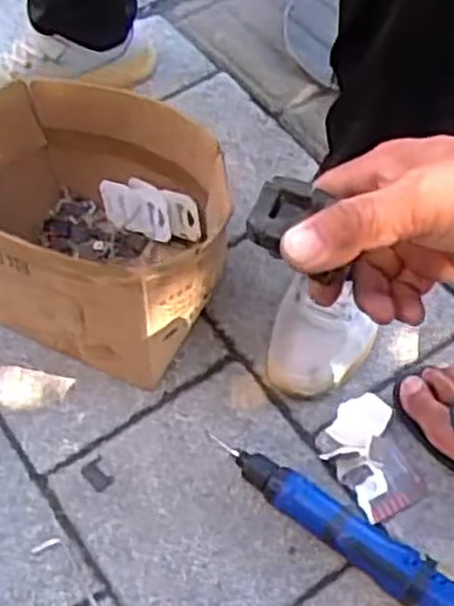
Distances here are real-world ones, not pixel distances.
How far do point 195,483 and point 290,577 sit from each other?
0.435 feet

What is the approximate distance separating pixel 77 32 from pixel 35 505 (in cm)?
57.4

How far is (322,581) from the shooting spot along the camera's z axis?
0.760 meters

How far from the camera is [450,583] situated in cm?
71.3

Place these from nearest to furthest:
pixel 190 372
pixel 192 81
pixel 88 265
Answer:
pixel 88 265 → pixel 190 372 → pixel 192 81

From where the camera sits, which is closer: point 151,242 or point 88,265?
point 88,265

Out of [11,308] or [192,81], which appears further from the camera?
[192,81]

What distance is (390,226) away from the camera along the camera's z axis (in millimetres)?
379

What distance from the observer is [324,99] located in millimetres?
1089

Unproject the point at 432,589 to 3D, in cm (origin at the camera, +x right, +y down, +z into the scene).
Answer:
(18.4, 25.8, 71.3)

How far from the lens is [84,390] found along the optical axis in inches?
34.13

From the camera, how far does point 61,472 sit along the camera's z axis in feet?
2.672

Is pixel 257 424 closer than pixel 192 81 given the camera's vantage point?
Yes

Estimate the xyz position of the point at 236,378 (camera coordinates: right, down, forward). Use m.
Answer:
(0.010, 0.083, 0.875)

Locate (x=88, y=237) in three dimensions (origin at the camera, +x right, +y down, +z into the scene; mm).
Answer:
(-164, -77, 952)

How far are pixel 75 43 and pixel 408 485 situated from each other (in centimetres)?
66.0

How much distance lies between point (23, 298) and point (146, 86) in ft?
1.428

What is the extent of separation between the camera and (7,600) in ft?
2.447

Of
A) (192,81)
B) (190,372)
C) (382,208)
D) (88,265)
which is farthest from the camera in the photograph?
(192,81)

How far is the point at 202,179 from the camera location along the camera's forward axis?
2.712 ft

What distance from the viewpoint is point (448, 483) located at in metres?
0.817

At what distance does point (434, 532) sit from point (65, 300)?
16.85 inches

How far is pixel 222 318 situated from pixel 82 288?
0.222m
